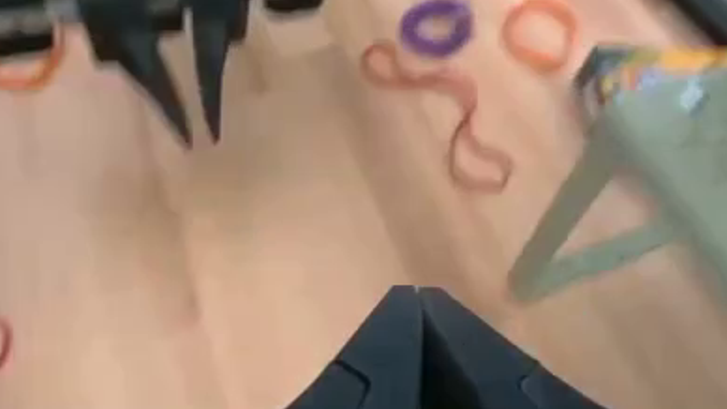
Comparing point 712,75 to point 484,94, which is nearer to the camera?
point 712,75

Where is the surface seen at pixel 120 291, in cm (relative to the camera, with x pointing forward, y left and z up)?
(32.0, 12.8, -4.6)

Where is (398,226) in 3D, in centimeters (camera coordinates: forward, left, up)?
(34.5, -2.0, -1.2)

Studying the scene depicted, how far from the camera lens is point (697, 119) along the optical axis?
0.194 metres

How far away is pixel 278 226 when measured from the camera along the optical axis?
343 millimetres

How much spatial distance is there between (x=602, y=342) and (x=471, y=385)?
0.271 metres

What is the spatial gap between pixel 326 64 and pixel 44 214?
197mm

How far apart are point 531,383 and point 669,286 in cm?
30.1

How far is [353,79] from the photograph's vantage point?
1.323 ft

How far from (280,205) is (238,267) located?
4.4cm

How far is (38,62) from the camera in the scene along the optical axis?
40.2 cm

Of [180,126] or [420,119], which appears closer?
[180,126]

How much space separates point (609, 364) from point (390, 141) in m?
0.177

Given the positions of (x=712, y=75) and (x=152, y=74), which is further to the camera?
(x=152, y=74)

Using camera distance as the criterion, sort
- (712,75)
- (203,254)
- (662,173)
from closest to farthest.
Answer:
(662,173) < (712,75) < (203,254)

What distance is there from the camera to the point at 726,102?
0.651 feet

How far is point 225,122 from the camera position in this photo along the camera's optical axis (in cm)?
38.1

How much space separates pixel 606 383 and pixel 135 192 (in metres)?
0.276

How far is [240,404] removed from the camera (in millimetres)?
291

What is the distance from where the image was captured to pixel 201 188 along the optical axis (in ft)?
1.164

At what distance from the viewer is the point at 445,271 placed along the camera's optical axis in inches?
13.04

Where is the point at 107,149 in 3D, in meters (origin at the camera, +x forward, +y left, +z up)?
(0.368, 0.155, 0.034)

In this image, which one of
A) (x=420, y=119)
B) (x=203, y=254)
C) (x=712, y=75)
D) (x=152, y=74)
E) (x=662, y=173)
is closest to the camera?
(x=662, y=173)
